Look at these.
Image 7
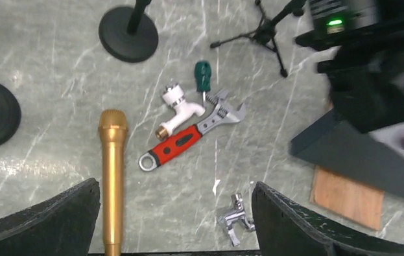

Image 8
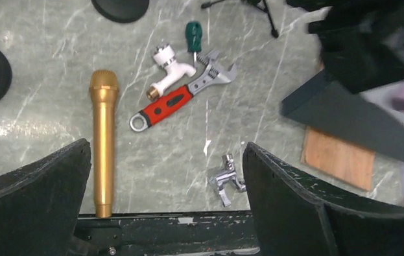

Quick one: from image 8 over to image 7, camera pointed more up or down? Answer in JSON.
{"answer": "up"}
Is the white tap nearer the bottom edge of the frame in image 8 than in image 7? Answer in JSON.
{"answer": "no"}
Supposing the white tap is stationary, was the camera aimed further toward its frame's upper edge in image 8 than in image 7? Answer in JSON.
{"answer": "no"}
